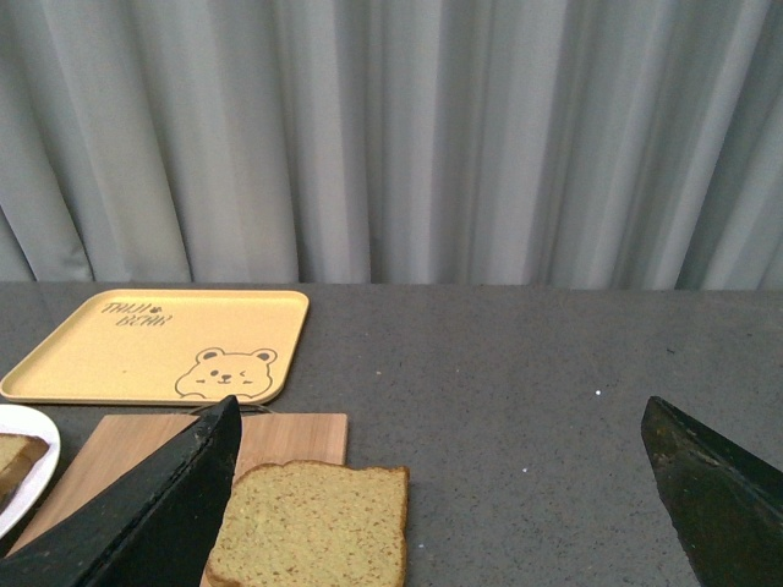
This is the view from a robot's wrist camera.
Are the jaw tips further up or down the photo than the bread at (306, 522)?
up
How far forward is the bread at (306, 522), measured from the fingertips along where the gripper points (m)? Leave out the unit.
0.154
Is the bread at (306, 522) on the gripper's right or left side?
left
